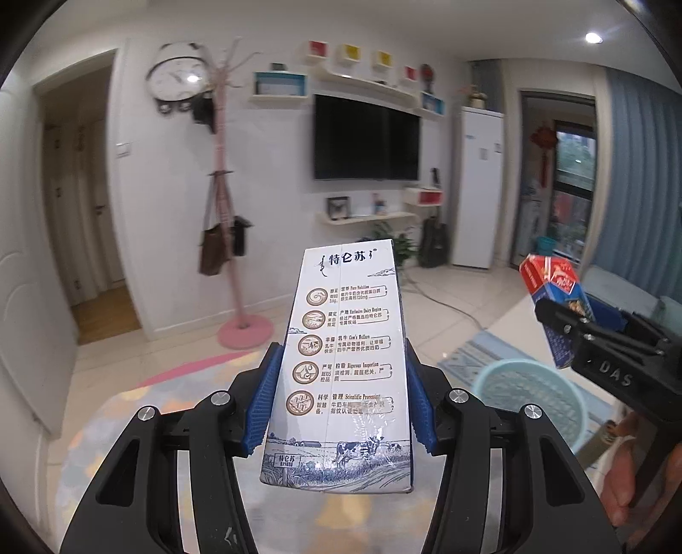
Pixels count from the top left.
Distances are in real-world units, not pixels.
1. How far apart, point to point, are the spot at (318, 71) and the spot at (462, 249)?
approx 2.14 metres
2. how far away is the spot at (354, 453) from the spot at (252, 415)
About 0.04 metres.
3. Quick one: depth of the spot at (252, 415)?
It's about 0.07 metres away.
